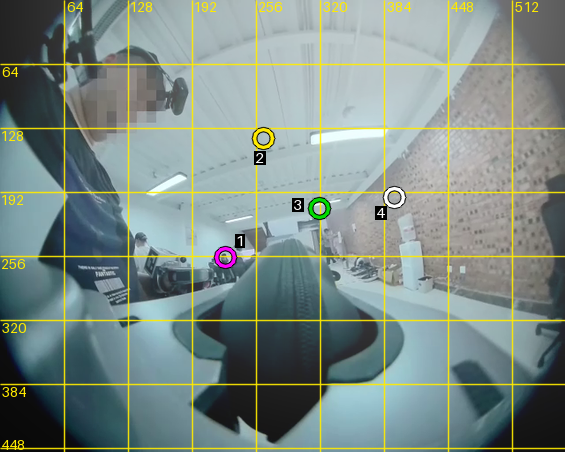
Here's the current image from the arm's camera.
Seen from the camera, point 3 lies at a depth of 5.49 m.
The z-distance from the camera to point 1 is 3.51 m.
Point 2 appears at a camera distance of 1.95 m.
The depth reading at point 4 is 2.38 m.
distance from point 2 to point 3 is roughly 4.05 m
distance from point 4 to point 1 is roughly 4.47 m
